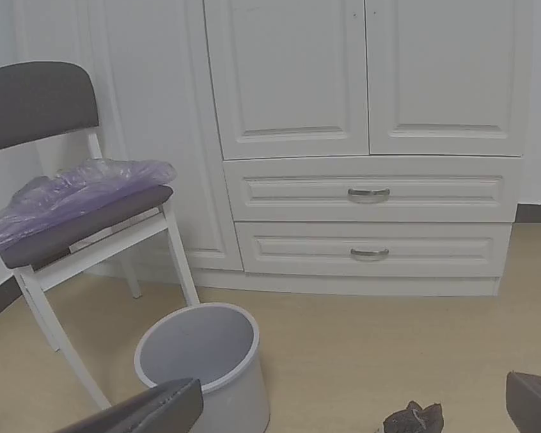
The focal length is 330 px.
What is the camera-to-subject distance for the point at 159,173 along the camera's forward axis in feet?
2.560

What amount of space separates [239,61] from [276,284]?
66.8 centimetres

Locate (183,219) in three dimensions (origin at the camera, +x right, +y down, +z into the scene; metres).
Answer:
(-0.274, 0.008, 1.055)

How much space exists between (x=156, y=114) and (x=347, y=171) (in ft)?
1.857

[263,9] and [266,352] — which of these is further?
[266,352]

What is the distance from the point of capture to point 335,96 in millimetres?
759

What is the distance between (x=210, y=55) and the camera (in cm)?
81.2

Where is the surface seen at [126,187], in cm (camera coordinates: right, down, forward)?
(-31.4, -6.2, 70.9)

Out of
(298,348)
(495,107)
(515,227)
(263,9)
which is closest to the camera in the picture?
(495,107)

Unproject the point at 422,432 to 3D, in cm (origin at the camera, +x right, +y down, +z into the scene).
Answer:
(22.0, 33.9, 42.0)

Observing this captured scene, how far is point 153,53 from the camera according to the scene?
85.7cm

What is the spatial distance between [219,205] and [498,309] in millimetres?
879

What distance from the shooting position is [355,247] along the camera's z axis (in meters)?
0.909

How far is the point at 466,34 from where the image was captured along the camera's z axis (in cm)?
59.6

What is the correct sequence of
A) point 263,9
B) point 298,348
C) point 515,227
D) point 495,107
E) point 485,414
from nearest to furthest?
point 485,414, point 495,107, point 263,9, point 298,348, point 515,227

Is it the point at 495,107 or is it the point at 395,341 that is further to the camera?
the point at 395,341

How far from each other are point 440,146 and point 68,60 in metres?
1.142

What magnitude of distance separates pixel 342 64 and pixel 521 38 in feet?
1.405

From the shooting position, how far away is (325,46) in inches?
28.22

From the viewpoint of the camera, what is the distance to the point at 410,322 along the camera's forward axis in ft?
2.725

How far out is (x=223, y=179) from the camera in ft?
3.112

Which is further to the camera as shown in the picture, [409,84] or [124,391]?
[124,391]

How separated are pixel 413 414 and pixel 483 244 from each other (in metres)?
0.555
